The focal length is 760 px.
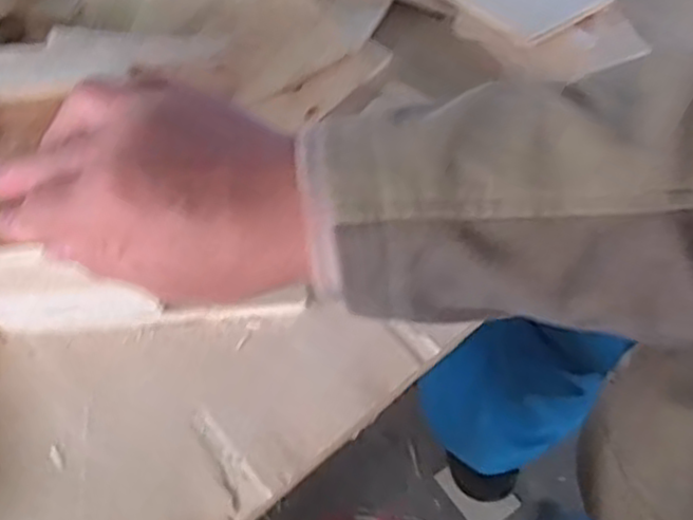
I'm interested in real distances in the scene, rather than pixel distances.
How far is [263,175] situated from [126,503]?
7.83 inches

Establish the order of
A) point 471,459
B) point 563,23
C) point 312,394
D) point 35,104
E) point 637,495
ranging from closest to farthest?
point 35,104 → point 312,394 → point 637,495 → point 563,23 → point 471,459

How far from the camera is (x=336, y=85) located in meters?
0.507

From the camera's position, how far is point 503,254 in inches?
11.82

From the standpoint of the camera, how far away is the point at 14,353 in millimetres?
418

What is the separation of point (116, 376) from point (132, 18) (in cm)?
22.7

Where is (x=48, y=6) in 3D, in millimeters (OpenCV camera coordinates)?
(-199, -169, 485)

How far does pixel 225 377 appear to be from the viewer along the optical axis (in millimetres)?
428

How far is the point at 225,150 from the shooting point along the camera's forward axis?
30.3 cm

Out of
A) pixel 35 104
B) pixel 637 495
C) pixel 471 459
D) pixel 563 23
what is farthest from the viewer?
pixel 471 459

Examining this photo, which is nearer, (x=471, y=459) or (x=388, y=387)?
(x=388, y=387)

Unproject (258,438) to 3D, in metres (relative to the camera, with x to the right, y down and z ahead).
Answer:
(-0.049, 0.098, 0.417)

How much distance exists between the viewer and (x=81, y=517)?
14.91 inches

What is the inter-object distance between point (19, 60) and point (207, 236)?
0.179 m

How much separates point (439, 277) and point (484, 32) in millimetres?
291

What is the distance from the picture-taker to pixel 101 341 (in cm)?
42.4

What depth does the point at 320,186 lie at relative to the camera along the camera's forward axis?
0.977ft

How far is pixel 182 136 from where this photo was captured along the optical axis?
0.301 m

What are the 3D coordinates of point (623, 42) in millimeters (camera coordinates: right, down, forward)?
(188, -150, 553)

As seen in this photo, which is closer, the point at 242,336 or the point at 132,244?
the point at 132,244

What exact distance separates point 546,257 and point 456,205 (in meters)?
0.040

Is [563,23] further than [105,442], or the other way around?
[563,23]

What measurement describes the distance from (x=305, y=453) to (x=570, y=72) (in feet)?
1.026
